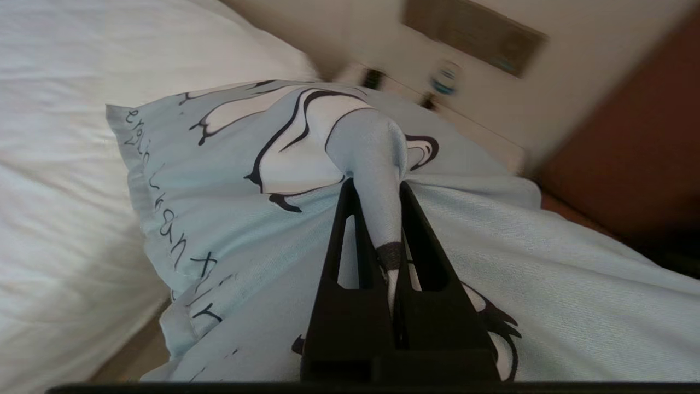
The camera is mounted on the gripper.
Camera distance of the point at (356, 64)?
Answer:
around 86.2cm
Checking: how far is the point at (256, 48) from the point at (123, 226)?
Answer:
around 47.2cm
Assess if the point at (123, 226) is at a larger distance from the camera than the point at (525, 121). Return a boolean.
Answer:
false
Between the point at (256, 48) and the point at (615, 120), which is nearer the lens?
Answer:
the point at (615, 120)
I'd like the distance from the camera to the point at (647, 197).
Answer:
around 60.9cm
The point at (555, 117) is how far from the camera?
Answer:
around 65.0cm
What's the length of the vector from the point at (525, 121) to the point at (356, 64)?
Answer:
around 41.1cm
